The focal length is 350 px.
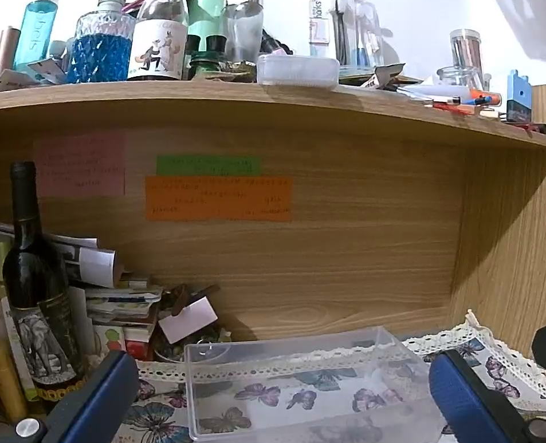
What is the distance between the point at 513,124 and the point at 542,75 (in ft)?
0.678

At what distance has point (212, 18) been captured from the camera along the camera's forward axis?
0.367 metres

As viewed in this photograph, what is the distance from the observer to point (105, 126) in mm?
421

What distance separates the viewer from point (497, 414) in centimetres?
6.4

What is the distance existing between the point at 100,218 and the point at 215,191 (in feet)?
0.553

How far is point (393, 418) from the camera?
27.3 cm

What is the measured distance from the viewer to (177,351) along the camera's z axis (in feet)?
1.358

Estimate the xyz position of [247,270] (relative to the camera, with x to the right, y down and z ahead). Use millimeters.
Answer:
(-38, 71, 510)

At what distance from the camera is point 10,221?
41.5 cm

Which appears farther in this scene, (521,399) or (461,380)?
(521,399)

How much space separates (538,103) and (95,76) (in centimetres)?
54.6

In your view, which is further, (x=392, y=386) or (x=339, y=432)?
(x=392, y=386)

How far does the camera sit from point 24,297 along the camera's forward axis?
0.264 m

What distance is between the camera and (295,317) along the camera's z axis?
537mm

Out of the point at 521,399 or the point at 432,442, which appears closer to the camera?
the point at 432,442

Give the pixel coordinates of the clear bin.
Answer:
[307,399]

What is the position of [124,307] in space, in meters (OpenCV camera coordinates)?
(-0.169, 0.094, 0.364)

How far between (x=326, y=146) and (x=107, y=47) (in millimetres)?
333
